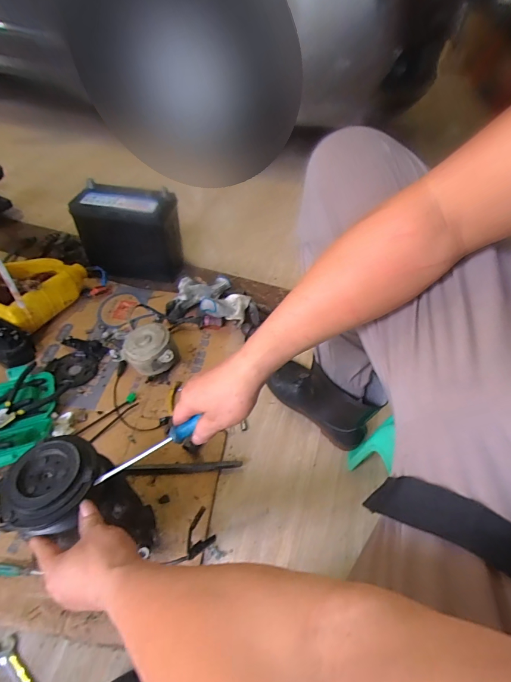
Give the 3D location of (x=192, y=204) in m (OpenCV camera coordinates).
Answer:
(-0.243, -0.524, 1.346)

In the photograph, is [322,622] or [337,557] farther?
[337,557]

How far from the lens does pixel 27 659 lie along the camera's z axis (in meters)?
0.460

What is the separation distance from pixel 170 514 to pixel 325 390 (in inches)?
12.97

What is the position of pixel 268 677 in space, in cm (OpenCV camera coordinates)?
(0.5, 13.2, 13.8)

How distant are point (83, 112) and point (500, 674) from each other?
209.7 centimetres

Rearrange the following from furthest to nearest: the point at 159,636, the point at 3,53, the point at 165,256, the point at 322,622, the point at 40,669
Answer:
the point at 3,53
the point at 165,256
the point at 40,669
the point at 159,636
the point at 322,622

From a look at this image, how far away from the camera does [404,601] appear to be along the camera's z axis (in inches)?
5.85

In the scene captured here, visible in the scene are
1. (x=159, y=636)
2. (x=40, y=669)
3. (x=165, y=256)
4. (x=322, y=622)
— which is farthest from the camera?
(x=165, y=256)

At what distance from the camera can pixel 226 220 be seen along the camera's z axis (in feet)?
4.737

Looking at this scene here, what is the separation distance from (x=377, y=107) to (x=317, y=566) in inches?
61.60

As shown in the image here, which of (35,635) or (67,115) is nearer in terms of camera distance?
(35,635)

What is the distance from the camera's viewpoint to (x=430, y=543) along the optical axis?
8.14 inches

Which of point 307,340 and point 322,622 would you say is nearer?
point 322,622

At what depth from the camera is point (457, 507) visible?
0.687 feet

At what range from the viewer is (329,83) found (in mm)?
1282

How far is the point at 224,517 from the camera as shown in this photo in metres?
0.581

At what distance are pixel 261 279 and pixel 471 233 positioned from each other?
74.0cm

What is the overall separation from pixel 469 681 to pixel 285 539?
0.515m

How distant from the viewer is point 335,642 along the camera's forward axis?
13.8 cm

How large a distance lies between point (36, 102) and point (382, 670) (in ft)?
6.886

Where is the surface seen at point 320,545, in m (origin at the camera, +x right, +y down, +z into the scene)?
(0.104, 0.329, 0.565)

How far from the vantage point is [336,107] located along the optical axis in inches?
51.47
